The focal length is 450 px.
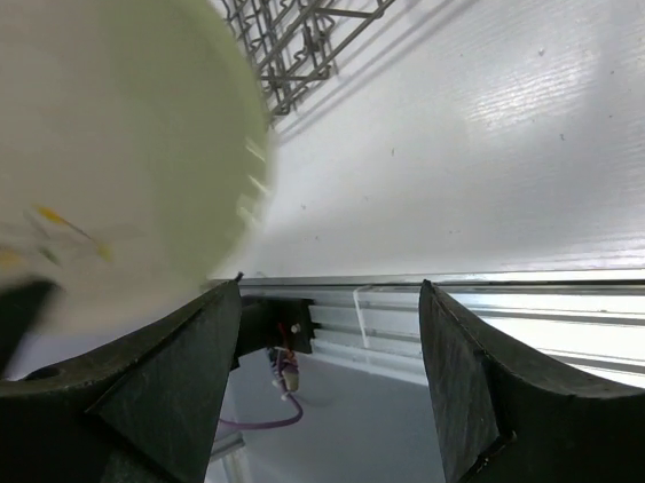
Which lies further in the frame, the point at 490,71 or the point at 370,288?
the point at 370,288

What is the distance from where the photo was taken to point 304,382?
24.03 inches

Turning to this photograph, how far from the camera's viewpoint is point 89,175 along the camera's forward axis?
0.22 meters

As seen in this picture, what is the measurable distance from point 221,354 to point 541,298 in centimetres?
24.3

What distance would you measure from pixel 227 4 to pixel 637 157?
51.3cm

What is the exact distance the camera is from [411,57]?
1.136ft

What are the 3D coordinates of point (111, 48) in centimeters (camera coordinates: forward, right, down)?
(19.1, -8.8, -8.1)

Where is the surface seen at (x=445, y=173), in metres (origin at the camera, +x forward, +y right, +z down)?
(0.340, 0.094, -0.052)

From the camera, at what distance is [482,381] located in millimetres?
80

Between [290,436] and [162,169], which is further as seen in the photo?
[290,436]

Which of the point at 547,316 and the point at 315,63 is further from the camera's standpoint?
the point at 315,63

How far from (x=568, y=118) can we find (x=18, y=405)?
0.951ft

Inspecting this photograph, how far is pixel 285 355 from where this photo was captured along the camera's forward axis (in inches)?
24.73

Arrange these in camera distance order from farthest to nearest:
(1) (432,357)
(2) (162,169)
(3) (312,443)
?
(3) (312,443) → (2) (162,169) → (1) (432,357)

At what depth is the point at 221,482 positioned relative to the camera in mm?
1040

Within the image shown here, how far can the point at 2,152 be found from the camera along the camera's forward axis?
211 millimetres

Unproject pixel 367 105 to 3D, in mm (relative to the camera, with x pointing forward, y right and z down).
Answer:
(401, 40, -121)

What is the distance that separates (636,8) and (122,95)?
0.26 meters

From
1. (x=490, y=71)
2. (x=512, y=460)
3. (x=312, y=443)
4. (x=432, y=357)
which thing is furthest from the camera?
(x=312, y=443)

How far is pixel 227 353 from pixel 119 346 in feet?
0.16

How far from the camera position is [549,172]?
27.4cm

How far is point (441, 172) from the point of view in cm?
34.3

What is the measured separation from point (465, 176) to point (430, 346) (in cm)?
22.1
